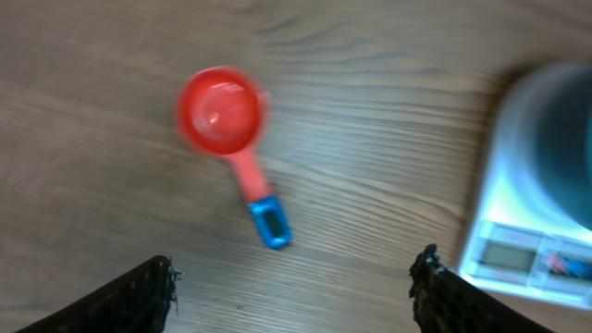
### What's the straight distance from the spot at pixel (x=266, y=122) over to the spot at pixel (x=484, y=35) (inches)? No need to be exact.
Just about 9 inches.

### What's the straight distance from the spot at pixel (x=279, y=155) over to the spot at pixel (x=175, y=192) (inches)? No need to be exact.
Just about 4 inches.

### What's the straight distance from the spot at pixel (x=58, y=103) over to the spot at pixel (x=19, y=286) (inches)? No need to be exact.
Just about 6 inches.

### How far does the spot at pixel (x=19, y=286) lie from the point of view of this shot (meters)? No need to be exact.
The depth is 0.24 meters.

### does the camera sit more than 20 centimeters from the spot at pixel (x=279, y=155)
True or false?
true

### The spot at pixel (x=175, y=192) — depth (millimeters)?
About 251 millimeters from the camera.

